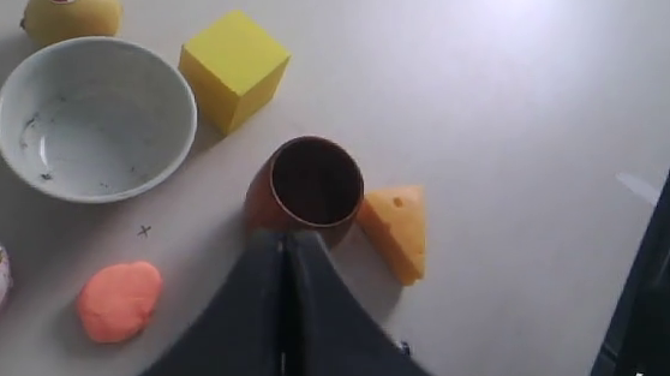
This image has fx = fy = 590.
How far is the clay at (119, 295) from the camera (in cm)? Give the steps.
Actual span ~ 4.7 cm
Edges: (108, 265), (134, 335)
Span in pixels = sqrt((134 - 108)**2 + (335 - 265)**2) = 75 px
Distance = focal length * actual span / span in pixels = 590 * 4.7 / 75 = 37.0 cm
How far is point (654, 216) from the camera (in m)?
0.550
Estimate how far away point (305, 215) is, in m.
0.443
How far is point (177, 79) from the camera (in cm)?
42.9
